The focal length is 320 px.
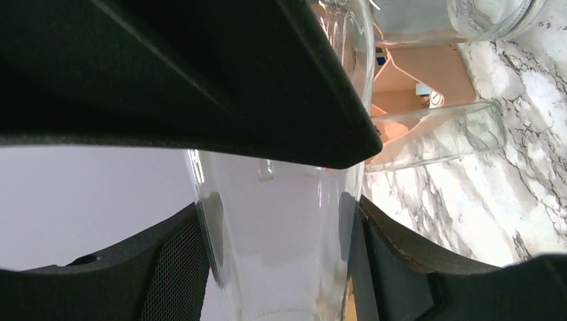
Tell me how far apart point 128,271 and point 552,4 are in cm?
35.6

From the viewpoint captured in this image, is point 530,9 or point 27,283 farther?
point 530,9

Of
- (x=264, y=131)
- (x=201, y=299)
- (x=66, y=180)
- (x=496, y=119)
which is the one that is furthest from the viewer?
(x=66, y=180)

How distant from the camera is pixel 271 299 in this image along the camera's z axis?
110mm

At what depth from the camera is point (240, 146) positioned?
7.0 cm

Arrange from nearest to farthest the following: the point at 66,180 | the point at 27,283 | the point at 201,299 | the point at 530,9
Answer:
1. the point at 27,283
2. the point at 201,299
3. the point at 530,9
4. the point at 66,180

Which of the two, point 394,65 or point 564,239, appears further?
point 394,65

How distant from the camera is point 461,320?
5.0cm

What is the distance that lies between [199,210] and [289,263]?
0.118 feet

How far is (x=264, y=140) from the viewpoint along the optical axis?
0.071 meters

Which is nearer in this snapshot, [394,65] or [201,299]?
[201,299]

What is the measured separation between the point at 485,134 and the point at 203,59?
1.212 feet

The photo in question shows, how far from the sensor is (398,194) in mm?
552

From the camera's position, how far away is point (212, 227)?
10.3cm

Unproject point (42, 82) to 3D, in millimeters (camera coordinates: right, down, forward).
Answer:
(-38, -12, 52)

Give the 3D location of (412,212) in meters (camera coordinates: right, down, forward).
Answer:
(0.211, 0.085, 0.518)

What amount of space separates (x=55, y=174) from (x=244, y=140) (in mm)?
694

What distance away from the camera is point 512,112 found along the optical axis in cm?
30.9

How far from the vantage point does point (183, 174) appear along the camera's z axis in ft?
2.176

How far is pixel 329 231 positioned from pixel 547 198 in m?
0.299

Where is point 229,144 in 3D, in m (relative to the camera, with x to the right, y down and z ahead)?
(-0.011, -0.003, 0.069)

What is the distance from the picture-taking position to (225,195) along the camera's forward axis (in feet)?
0.303

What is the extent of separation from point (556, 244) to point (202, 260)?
0.333 metres
